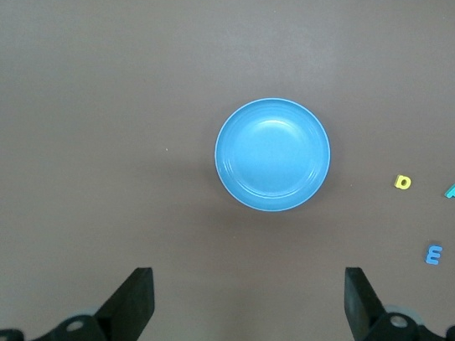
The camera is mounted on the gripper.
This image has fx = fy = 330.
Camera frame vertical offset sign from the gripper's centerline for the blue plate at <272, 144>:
up
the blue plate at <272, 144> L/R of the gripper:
right
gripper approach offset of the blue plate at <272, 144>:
41.3 centimetres
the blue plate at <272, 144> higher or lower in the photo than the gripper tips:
higher
